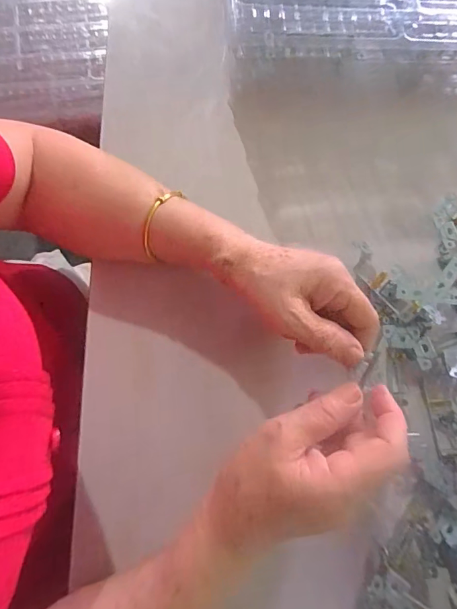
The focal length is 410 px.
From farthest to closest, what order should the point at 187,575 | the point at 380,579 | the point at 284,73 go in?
the point at 284,73
the point at 380,579
the point at 187,575

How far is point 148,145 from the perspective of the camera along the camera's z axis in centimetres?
42.1

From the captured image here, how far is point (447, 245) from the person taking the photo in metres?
0.377

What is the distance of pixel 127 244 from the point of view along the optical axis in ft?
1.169

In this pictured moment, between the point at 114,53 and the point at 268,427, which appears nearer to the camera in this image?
the point at 268,427

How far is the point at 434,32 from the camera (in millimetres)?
355

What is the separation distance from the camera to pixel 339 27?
36.3cm

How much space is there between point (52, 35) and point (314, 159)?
0.454 meters

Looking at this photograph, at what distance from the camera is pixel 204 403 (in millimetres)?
381

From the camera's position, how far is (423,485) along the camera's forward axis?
36.8 cm

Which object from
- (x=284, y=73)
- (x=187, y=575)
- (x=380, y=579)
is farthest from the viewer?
(x=284, y=73)

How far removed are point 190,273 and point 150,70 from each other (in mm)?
254

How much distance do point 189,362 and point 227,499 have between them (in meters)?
0.128

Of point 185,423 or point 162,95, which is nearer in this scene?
point 185,423

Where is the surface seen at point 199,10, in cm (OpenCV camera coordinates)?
(-3.5, -36.5, 45.1)

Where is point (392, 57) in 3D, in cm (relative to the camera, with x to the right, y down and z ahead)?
(17.2, -25.8, 37.7)

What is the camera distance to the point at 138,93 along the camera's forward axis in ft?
1.418

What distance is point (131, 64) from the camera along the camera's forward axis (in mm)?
437

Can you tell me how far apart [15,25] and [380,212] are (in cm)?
56.9

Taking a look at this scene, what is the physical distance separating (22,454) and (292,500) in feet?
0.518

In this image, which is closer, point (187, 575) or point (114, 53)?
point (187, 575)

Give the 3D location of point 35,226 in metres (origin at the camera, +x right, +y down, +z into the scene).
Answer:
(-0.169, -0.072, 0.364)

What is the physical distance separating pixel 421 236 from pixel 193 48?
0.339 metres
